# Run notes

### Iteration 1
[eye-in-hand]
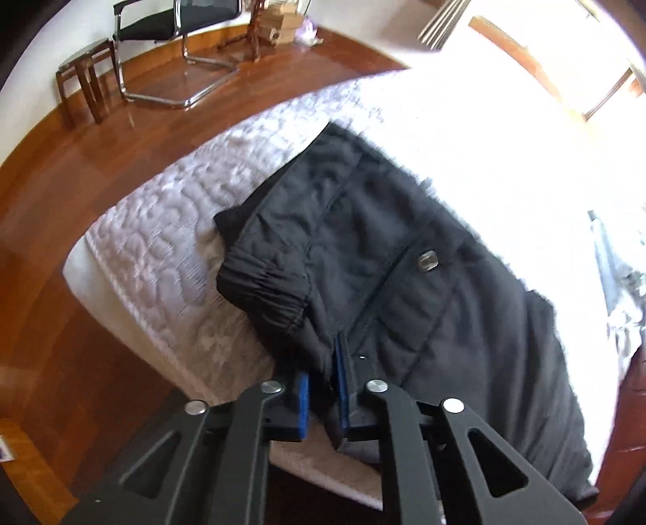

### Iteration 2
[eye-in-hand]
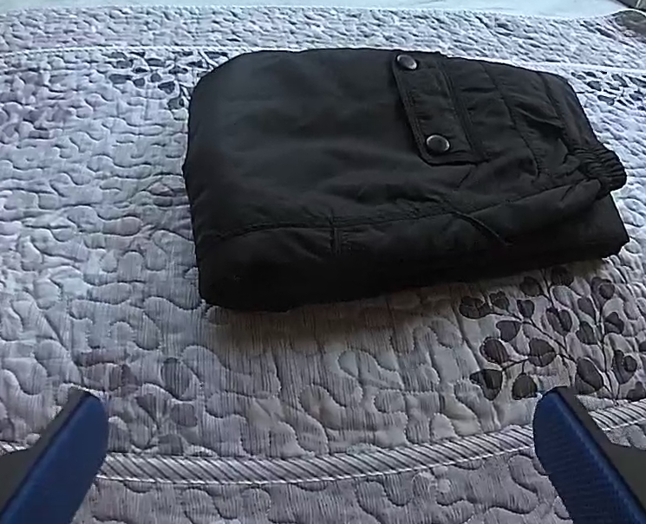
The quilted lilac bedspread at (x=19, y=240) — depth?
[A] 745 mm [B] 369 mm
B
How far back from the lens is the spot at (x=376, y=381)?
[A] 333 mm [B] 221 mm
A
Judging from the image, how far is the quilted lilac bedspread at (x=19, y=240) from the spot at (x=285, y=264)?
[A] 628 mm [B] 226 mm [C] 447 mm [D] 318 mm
B
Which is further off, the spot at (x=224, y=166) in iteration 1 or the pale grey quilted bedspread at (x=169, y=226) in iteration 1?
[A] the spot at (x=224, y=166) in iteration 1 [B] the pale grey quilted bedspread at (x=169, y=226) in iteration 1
A
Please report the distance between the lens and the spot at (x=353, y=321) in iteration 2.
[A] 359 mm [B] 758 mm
A
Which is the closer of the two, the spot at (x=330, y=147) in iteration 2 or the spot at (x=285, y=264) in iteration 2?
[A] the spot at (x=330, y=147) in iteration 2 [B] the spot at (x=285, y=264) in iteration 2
B
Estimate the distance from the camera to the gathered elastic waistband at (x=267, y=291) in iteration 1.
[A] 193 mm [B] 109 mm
B
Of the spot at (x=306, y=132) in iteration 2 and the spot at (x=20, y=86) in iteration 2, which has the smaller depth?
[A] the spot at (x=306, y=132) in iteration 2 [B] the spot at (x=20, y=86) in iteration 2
A
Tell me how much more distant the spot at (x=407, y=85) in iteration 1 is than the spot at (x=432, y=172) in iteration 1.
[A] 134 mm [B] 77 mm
A
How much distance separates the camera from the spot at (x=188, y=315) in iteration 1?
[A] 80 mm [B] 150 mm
B
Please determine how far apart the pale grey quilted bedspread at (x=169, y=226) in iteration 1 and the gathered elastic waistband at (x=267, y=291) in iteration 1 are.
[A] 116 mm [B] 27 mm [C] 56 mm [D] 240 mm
A
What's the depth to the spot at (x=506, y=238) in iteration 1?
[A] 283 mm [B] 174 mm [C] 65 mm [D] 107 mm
A
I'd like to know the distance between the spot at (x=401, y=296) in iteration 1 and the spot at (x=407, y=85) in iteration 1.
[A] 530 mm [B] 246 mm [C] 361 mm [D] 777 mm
A
